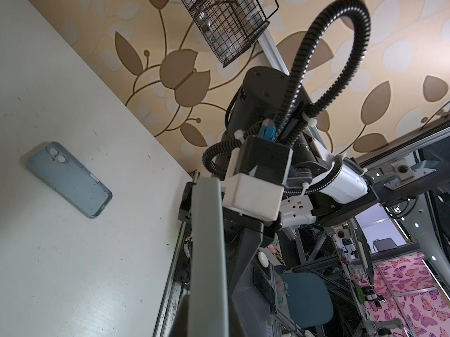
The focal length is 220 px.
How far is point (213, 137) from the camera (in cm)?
74.1
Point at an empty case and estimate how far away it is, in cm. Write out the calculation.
Location: (69, 178)
Opposite edges: (55, 191), (80, 162)
Span in pixels = √((80 - 55)² + (191 - 162)²) = 38 px
True span ≈ 7.3 cm
Distance = focal length · true span / span in pixels = 220 · 7.3 / 38 = 42.3 cm
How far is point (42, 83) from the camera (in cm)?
45.6
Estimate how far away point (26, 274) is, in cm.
31.1
